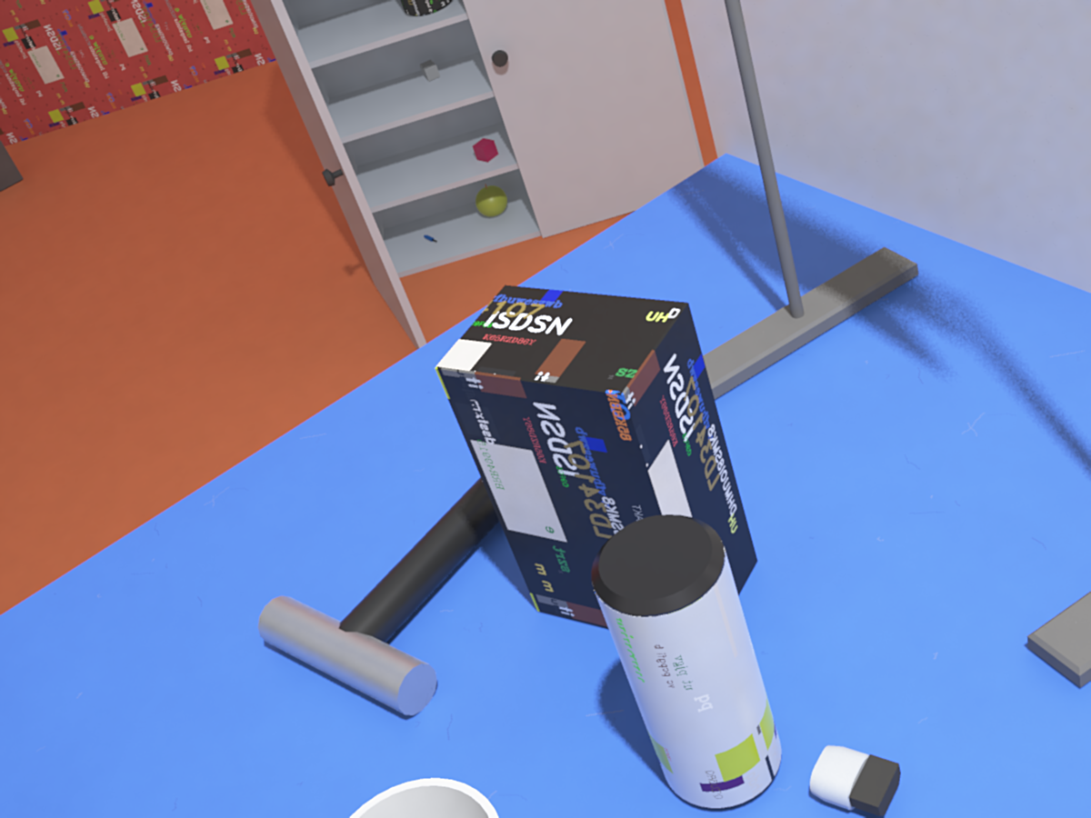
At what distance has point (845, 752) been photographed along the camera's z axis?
0.574 meters

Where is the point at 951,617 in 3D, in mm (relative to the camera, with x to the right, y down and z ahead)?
(188, 97, 633)

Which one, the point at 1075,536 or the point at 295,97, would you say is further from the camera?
the point at 295,97

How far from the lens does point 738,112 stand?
38.37 inches

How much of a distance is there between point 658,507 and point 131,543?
40.5cm

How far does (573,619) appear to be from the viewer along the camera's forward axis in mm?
697

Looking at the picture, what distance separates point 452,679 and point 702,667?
198 millimetres

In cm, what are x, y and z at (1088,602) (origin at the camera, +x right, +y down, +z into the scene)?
(24.0, 8.5, 60.3)

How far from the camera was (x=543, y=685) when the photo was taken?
2.202 feet

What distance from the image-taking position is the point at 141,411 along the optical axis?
241.0 cm

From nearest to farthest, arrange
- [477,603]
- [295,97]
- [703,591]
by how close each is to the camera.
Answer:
[703,591] → [477,603] → [295,97]

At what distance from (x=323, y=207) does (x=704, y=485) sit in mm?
2299

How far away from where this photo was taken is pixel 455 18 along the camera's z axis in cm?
222.6

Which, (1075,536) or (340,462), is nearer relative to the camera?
(1075,536)

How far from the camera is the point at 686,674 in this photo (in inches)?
20.87

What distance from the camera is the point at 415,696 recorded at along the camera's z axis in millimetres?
674

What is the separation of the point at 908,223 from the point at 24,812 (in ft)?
2.063
